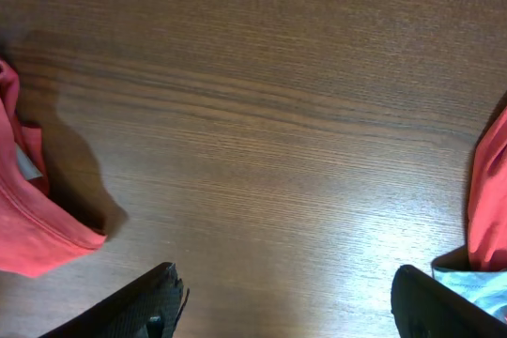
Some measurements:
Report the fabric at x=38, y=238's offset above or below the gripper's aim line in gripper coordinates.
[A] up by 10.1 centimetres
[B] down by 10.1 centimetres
B
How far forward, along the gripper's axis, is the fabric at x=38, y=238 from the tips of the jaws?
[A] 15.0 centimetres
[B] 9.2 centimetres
A
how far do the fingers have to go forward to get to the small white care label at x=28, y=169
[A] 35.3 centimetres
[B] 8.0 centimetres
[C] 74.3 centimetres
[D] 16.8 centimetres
D
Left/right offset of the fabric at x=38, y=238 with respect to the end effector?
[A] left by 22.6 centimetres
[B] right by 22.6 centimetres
A
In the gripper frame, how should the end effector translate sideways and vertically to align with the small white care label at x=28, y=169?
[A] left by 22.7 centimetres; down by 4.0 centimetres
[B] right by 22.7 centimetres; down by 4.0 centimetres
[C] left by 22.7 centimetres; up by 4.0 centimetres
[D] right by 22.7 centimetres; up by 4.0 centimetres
A
